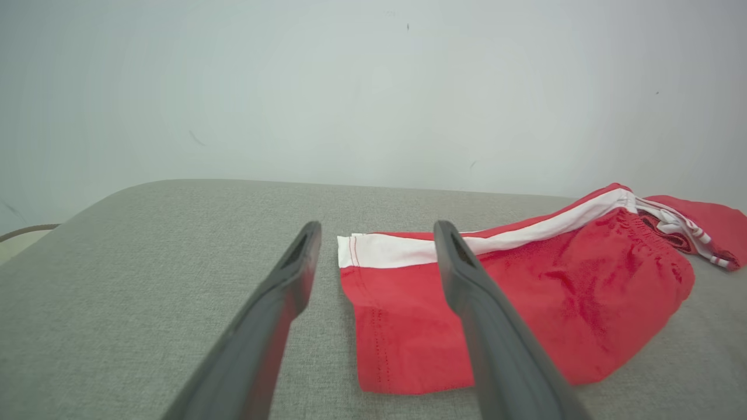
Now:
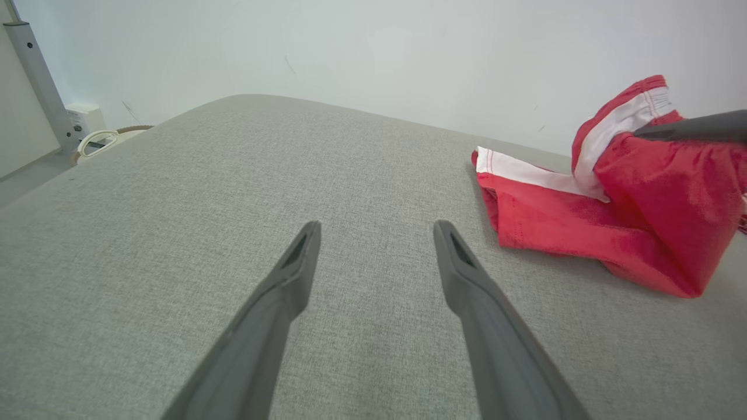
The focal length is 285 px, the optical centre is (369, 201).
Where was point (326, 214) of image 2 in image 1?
hidden
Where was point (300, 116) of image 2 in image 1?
[203, 211]
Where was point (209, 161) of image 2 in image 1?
[68, 314]
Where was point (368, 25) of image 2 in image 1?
[278, 90]
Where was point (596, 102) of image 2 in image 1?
[515, 135]
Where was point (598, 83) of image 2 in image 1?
[513, 117]
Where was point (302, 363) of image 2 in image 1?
out of view
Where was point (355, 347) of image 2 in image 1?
out of view
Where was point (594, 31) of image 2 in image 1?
[500, 71]
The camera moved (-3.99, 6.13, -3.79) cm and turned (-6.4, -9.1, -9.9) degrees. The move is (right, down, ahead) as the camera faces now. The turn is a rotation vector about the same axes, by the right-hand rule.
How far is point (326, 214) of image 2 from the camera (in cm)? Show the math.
In image 1: hidden, so can't triangulate
Estimated depth: about 22.7 cm
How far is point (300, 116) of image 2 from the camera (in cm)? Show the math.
In image 1: (203, 211)
Lens distortion: small
Without the rotation = (203, 211) rotated by (6.4, 9.1, 9.9) degrees = (261, 157)
Shift in y = 157 - 116 = 41 px
Pixels from centre = 157 - 201 = -44 px
Depth = (focal length * move down - pixels from centre * move ahead) / shift = (285 * 6.13 - (-44) * (-3.79)) / 41 = (1747.05 - 166.76) / 41 = 1580.29 / 41 = 38.5 cm
